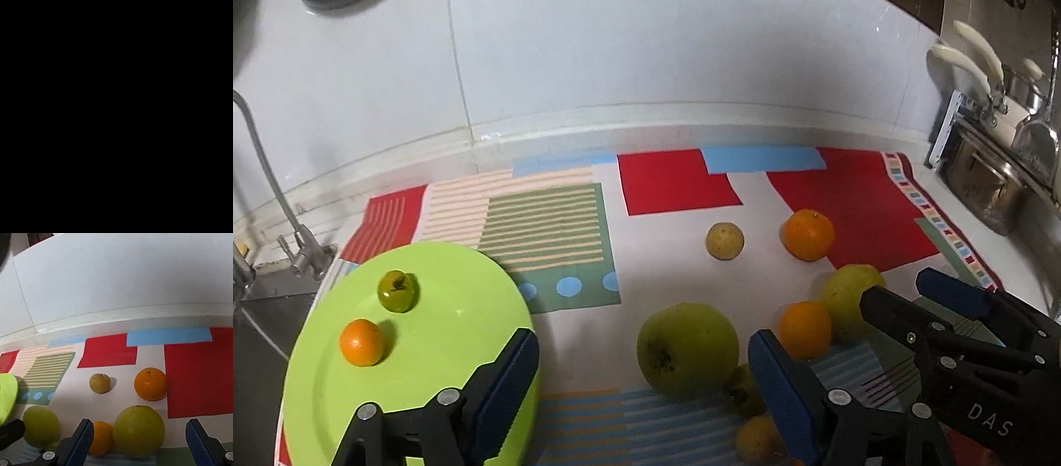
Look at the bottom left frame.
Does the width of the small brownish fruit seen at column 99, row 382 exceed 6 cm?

No.

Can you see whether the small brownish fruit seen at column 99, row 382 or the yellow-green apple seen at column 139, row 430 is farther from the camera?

The small brownish fruit.

